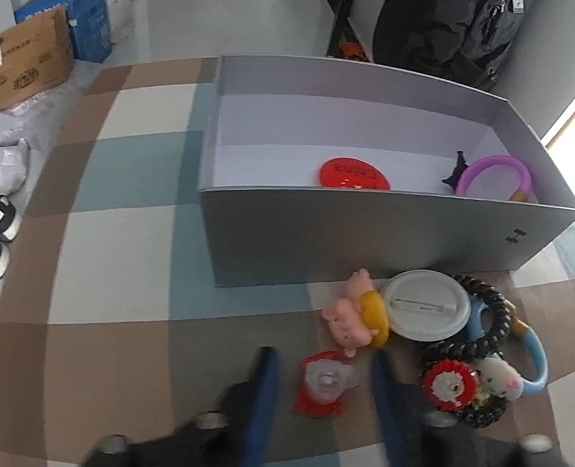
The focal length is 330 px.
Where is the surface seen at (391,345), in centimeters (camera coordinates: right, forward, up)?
(4.7, 13.6, -5.0)

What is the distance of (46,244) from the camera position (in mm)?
143

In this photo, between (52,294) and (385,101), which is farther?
(385,101)

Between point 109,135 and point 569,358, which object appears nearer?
point 569,358

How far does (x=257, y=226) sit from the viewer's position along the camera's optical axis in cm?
10.9

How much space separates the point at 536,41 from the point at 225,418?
58.0 cm

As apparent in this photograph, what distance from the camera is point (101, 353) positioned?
0.389 feet

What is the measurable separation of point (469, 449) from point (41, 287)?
0.184m

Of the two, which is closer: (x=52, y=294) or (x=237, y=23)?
(x=52, y=294)

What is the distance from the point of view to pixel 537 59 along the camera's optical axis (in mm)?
337

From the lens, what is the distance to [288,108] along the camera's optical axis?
179 mm

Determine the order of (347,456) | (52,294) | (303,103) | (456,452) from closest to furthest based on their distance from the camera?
(456,452)
(347,456)
(52,294)
(303,103)

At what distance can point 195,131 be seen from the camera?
0.659 ft

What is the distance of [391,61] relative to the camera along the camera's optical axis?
50.5cm

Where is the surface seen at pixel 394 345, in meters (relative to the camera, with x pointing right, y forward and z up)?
(0.048, 0.136, -0.050)

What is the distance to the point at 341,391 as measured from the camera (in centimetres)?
11.2

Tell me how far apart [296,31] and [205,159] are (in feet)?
4.851

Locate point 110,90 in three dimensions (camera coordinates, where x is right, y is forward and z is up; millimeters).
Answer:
(-146, 224, 120)

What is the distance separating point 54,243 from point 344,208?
149mm

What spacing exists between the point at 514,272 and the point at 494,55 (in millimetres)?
402

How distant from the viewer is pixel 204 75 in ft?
0.796

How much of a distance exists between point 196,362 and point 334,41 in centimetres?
111.0

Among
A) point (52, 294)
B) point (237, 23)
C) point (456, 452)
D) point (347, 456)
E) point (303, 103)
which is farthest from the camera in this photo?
point (237, 23)
